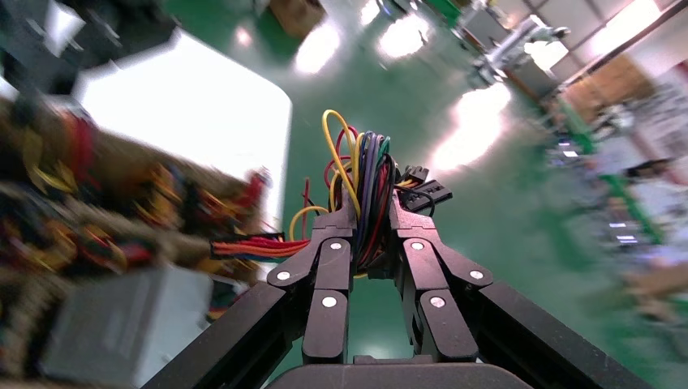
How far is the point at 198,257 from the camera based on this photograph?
415 millimetres

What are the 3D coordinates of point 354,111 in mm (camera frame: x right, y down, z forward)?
(62, -690, 2817)

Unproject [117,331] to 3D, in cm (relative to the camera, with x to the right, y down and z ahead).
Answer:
(-21.3, 12.4, 32.7)

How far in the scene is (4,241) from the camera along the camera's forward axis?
0.974 feet

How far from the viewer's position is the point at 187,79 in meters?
0.886

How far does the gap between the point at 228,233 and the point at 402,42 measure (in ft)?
15.132

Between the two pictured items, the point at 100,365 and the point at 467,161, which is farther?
the point at 467,161

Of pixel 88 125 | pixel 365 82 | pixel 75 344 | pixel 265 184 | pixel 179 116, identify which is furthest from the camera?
pixel 365 82

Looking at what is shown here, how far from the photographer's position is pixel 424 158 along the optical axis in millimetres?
3057

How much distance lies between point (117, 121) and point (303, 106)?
1.841m

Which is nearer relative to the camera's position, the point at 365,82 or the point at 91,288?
the point at 91,288

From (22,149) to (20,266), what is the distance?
0.149 m

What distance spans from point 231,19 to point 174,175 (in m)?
2.574

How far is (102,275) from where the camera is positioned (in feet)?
1.101

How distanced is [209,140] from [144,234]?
48.6 centimetres

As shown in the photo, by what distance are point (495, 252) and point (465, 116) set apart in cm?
207.0

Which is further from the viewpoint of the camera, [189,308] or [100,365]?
[189,308]

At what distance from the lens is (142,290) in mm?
355

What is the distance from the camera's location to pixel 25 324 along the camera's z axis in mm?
289

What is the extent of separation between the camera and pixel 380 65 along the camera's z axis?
3.668 m

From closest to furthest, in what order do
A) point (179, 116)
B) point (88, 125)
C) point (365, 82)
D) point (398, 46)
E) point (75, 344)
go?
point (75, 344)
point (88, 125)
point (179, 116)
point (365, 82)
point (398, 46)

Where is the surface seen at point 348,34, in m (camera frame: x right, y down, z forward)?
(0.022, -1.686, 3.629)

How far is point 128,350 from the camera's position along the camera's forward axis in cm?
32.3
